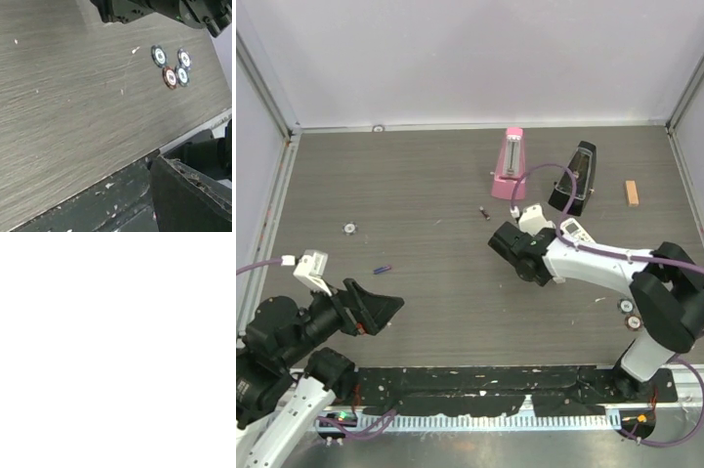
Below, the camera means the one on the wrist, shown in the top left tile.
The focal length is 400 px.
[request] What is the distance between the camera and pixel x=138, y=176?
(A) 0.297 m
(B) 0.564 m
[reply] B
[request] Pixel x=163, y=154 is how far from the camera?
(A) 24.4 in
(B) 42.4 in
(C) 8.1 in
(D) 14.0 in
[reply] A
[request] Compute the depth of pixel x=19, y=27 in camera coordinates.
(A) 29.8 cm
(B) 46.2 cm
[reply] B
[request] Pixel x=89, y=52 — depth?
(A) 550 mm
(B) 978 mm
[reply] A
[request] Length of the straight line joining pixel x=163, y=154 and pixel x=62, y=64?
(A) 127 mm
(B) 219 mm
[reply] B
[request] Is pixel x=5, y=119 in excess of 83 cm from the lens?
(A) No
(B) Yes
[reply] A
